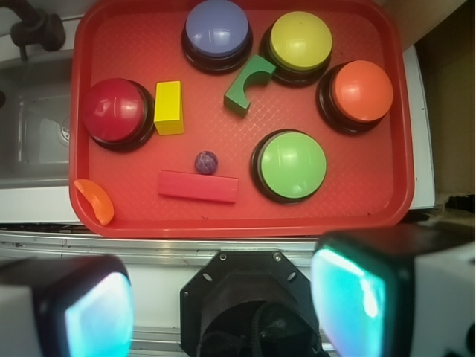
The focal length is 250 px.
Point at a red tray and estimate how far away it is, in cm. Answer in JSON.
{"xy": [371, 201], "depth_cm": 29.3}
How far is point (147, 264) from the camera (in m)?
0.281
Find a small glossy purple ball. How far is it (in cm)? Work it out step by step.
Position in the image: (206, 162)
Endpoints: (206, 151), (206, 174)
Apparent size = 174 − 151 = 23 px
Actual size ≈ 2.5 cm
Distance = focal length × actual size / apparent size = 250 × 2.5 / 23 = 27.2 cm
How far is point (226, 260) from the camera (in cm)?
26.6
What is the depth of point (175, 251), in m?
0.279
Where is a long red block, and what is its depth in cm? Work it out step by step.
Position in the image: (198, 186)
Endpoints: (158, 182), (237, 191)
Apparent size = √((237 − 158)² + (191 − 182)²) = 80 px
Actual size ≈ 9.0 cm
Distance = focal length × actual size / apparent size = 250 × 9.0 / 80 = 28.1 cm
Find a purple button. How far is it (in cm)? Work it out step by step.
Position in the image: (216, 29)
Endpoints: (182, 36), (251, 36)
Apparent size = 251 − 182 = 69 px
Actual size ≈ 8.0 cm
Distance = focal length × actual size / apparent size = 250 × 8.0 / 69 = 29.0 cm
